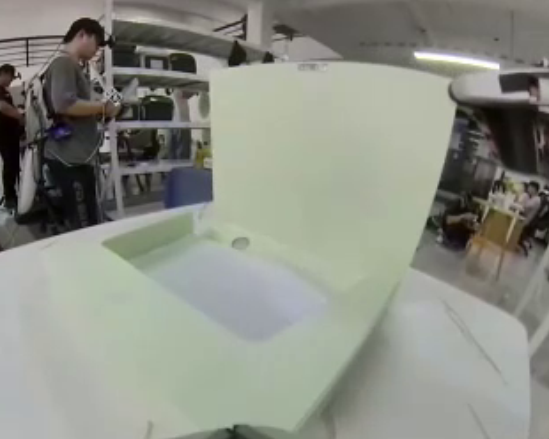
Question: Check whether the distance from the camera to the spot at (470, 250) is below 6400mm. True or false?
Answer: true

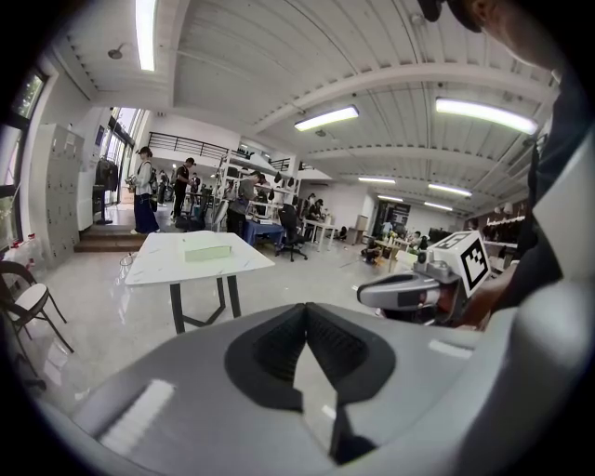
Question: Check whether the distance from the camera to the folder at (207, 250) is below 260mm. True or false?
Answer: false

